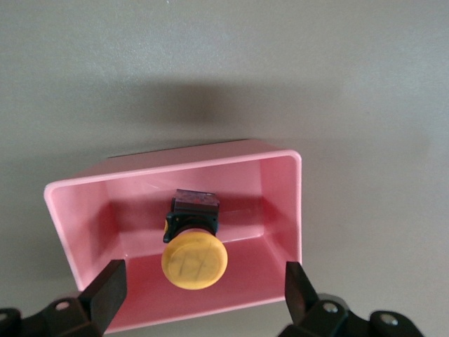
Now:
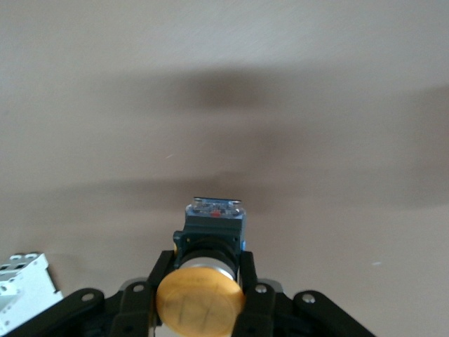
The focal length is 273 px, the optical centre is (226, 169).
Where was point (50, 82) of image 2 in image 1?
out of view
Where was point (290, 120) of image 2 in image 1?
out of view
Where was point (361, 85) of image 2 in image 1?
out of view
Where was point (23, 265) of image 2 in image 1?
out of view
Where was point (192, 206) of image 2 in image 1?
moved
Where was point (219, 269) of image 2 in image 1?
moved
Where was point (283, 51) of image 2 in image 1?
out of view
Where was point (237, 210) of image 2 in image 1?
moved
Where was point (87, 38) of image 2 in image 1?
out of view
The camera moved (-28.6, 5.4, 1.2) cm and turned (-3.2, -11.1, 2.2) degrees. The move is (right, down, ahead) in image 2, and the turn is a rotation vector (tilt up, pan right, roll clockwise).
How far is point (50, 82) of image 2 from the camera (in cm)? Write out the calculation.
Same point in image 1: out of view, so can't triangulate
Estimated depth ≈ 22.4 cm
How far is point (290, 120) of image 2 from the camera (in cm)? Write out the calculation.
Same point in image 1: out of view, so can't triangulate
Estimated depth ≈ 23.1 cm
